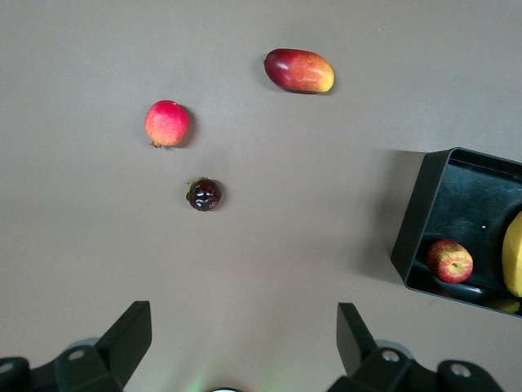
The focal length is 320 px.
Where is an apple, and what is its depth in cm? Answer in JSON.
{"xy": [449, 260], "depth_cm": 54.9}
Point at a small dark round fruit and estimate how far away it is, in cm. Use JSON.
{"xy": [204, 194], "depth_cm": 57.0}
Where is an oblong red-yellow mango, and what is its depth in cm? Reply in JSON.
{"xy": [299, 70], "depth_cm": 51.9}
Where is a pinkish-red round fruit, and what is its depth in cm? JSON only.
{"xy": [166, 122], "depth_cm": 53.3}
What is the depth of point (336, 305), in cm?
64.3
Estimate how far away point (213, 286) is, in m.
0.650
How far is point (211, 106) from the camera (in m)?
0.589
